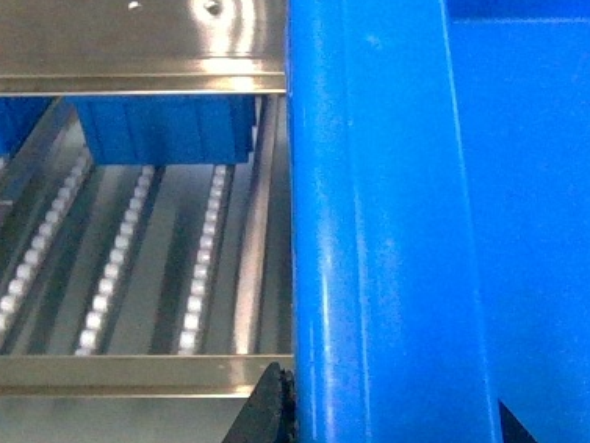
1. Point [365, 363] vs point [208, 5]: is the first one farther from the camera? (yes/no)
no
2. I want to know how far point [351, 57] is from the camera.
8.3 cm
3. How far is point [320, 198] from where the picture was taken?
7.7 cm
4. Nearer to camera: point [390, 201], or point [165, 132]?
point [390, 201]
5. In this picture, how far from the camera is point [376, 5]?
8.7 cm
